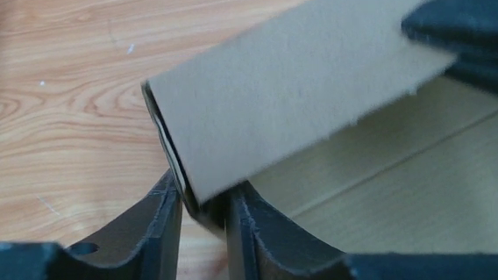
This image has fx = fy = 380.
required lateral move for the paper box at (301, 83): Right
